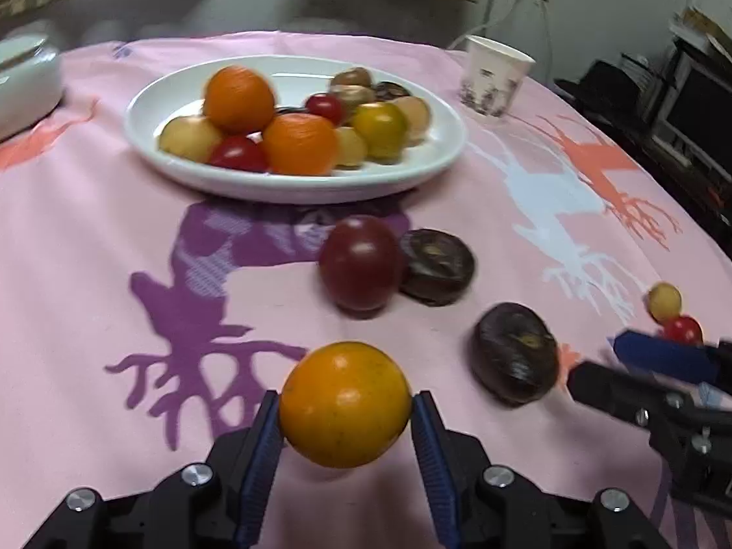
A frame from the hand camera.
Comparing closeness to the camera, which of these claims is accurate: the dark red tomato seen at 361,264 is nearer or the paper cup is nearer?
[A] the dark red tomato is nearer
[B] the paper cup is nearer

[A]

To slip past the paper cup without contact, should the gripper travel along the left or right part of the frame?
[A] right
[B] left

[B]

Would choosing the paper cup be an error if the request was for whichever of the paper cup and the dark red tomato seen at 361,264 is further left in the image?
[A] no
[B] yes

[B]

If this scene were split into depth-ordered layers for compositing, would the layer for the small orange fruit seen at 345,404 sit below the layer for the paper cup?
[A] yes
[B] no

[B]

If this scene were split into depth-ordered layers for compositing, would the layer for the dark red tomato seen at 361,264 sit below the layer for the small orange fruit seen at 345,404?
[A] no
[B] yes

[B]

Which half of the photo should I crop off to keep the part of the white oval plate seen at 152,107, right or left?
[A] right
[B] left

[A]

